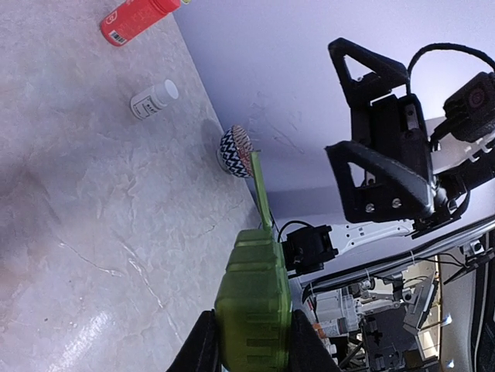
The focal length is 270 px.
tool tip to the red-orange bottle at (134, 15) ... 362 mm.
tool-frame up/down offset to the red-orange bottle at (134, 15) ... 159 mm up.
